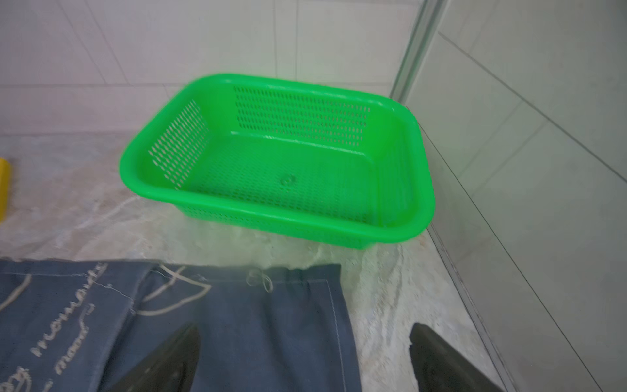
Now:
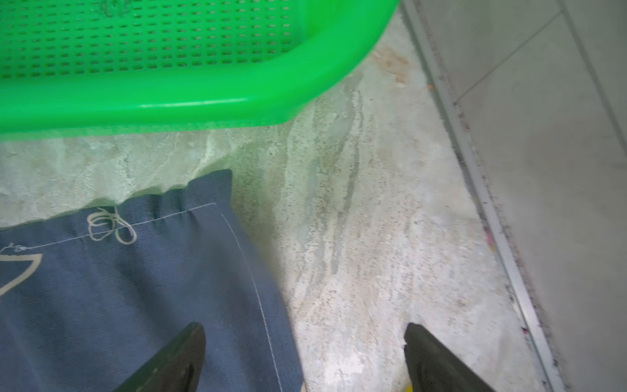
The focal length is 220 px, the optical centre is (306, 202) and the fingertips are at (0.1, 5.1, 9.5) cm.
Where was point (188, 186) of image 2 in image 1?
[309, 269]
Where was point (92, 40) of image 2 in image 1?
[272, 191]
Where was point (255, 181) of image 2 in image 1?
[342, 276]
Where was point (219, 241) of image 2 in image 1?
[319, 304]
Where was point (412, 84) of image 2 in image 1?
[428, 248]
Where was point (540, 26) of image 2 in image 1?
[487, 238]
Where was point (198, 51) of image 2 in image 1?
[322, 208]
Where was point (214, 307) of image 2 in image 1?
[312, 346]
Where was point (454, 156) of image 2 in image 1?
[456, 291]
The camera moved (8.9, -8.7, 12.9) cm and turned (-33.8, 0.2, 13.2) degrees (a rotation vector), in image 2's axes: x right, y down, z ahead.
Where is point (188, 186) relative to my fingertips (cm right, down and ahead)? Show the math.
Match in image 1: (309, 269)
Lens distortion: small
Without the rotation = (309, 269) rotated by (33.8, -0.2, -13.2) degrees = (308, 134)
Disparity in x = 308 − 188 = 120 px
Pixels from centre = 308 − 306 = 2 px
Depth = (focal length × move right − pixels from centre × move ahead) ÷ disparity = (220 × 8.9 − 2 × 12.9) ÷ 120 = (1958 − 25.8) ÷ 120 = 1932.2 ÷ 120 = 16.1 cm
Right of the camera = (x − centre x) × depth ÷ focal length = (188 − 306) × 16.1 ÷ 220 = -8.6 cm
Down from the camera = (y − centre y) × depth ÷ focal length = (186 − 202) × 16.1 ÷ 220 = -1.2 cm
From the fingertips = (right, down, depth) − fingertips = (-8.6, -1.2, 16.1) − (0.1, 5.1, 9.5) = (-8.7, -6.3, 6.6) cm
Would the fingertips close on that exact spot? no
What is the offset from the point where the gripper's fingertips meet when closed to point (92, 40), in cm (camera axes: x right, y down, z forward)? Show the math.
Match in image 1: (272, 191)
Lens distortion: small
Without the rotation = (272, 191) rotated by (33.8, -0.2, -13.2) degrees = (244, 51)
Disparity in x = 244 − 92 = 152 px
Pixels from centre = 244 − 306 = -62 px
Depth = (focal length × move right − pixels from centre × move ahead) ÷ disparity = (220 × 8.9 − (-62) × 12.9) ÷ 152 = (1958 − (-799.8)) ÷ 152 = 2757.8 ÷ 152 = 18.1 cm
Right of the camera ≈ -17.6 cm
Down from the camera ≈ -12.5 cm
From the fingertips = (right, down, depth) − fingertips = (-17.6, -12.5, 18.1) − (0.1, 5.1, 9.5) = (-17.7, -17.6, 8.6) cm
Would the fingertips close on that exact spot? no
